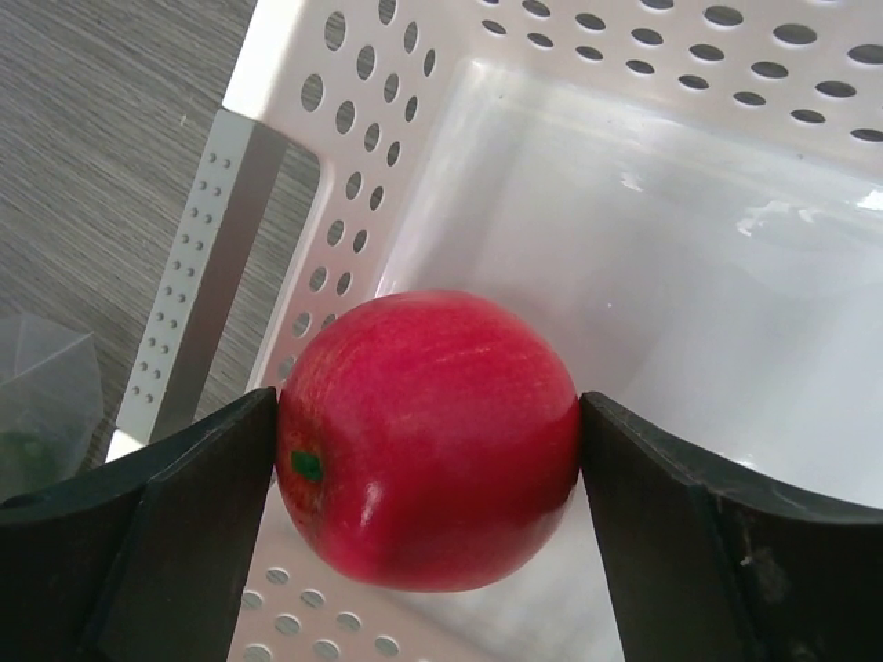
Ignore everything else; how wide is the red fruit in cm? 7.1
